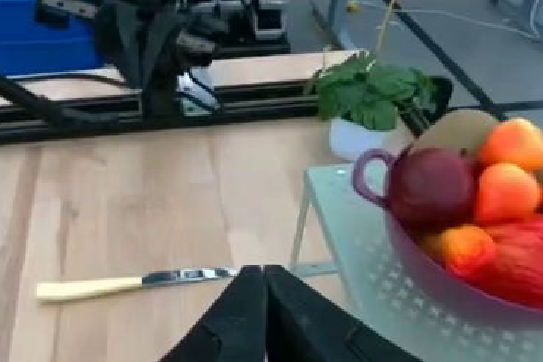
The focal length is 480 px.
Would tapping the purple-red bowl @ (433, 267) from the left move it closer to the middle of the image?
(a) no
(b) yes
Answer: a
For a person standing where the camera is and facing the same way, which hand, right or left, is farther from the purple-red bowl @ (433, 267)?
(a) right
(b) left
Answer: b
